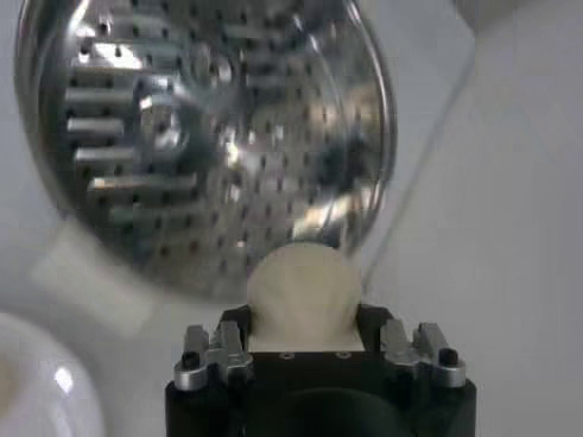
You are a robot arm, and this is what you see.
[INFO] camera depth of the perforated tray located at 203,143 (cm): 34.4
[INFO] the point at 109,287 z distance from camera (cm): 25.7
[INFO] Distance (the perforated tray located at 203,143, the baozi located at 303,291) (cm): 18.1
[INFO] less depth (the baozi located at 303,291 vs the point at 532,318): baozi located at 303,291
